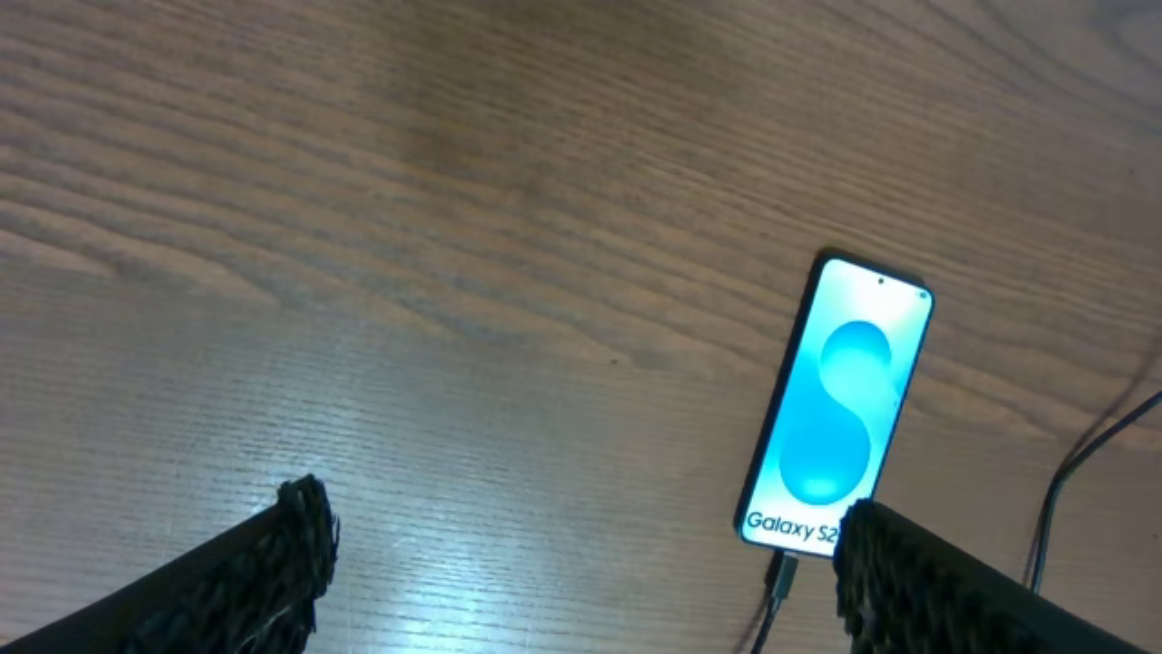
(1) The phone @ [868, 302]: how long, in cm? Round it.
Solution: 16 centimeters
